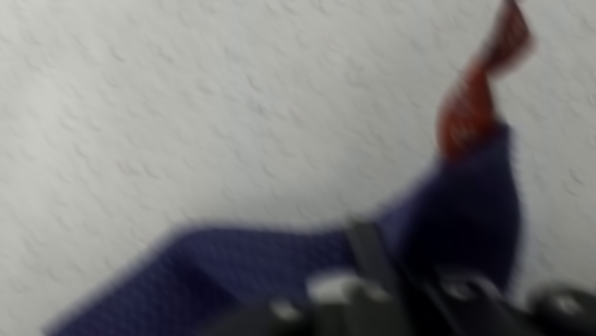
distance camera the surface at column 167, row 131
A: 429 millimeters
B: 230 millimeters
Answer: B: 230 millimeters
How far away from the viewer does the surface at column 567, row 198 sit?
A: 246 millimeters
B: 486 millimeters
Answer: A: 246 millimeters
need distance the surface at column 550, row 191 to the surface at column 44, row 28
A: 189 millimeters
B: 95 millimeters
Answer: A: 189 millimeters
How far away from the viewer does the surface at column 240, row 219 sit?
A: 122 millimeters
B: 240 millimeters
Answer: B: 240 millimeters
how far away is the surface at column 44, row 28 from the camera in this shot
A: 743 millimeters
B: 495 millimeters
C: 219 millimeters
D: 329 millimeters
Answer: C: 219 millimeters
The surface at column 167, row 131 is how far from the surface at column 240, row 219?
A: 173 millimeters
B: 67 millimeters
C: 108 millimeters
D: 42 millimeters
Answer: D: 42 millimeters
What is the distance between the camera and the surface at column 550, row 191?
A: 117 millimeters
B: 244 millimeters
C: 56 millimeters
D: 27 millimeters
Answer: B: 244 millimeters
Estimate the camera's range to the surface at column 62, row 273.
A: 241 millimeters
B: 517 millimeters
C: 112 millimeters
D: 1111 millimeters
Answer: A: 241 millimeters
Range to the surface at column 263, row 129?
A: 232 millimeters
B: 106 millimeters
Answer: A: 232 millimeters
